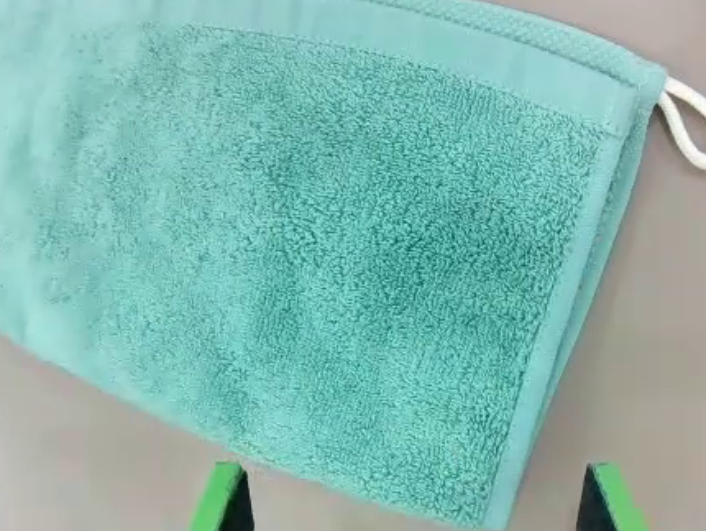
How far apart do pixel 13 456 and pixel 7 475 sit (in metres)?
0.020

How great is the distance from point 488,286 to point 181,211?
4.64 inches

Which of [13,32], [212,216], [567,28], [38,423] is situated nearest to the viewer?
[567,28]

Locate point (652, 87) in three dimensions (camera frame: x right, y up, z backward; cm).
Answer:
(9.2, 5.7, -16.4)

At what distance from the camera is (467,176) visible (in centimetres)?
18.6

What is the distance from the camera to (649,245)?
17.4cm

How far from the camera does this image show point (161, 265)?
22.9 cm

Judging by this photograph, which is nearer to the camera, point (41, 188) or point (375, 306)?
point (375, 306)

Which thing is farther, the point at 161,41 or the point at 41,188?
the point at 41,188

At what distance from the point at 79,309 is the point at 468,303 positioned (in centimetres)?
17.0

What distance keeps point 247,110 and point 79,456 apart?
18.7cm

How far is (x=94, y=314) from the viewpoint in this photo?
245 millimetres

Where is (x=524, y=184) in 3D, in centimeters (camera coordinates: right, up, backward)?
(5.4, 2.6, -18.1)

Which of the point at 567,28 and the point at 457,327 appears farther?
the point at 457,327

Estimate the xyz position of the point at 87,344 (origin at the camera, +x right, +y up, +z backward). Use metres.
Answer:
(-0.120, -0.034, -0.249)

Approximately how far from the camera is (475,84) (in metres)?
0.180

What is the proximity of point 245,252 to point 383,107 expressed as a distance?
7.2cm

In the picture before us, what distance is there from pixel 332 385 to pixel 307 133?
0.295 feet

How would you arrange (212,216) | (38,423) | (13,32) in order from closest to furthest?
(212,216), (13,32), (38,423)

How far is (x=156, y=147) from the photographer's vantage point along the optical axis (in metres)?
0.222

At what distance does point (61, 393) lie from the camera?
0.262 meters

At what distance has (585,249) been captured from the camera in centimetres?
17.9

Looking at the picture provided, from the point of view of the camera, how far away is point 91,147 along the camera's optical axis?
0.761ft
